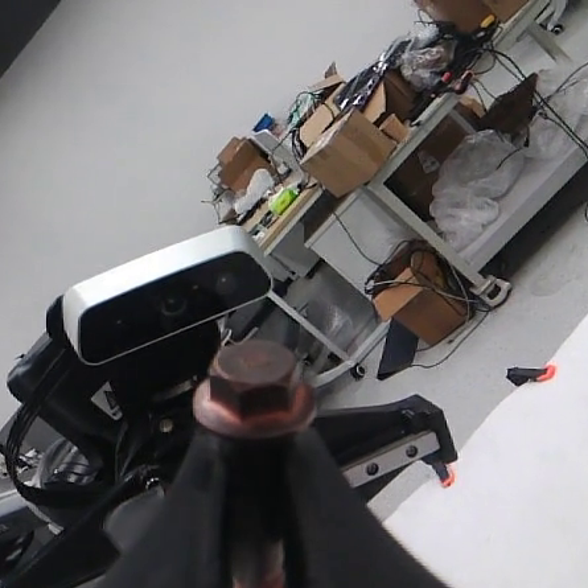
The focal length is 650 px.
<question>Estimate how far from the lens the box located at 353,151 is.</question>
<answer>93.4 in</answer>
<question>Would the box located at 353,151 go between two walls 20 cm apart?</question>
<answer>no</answer>
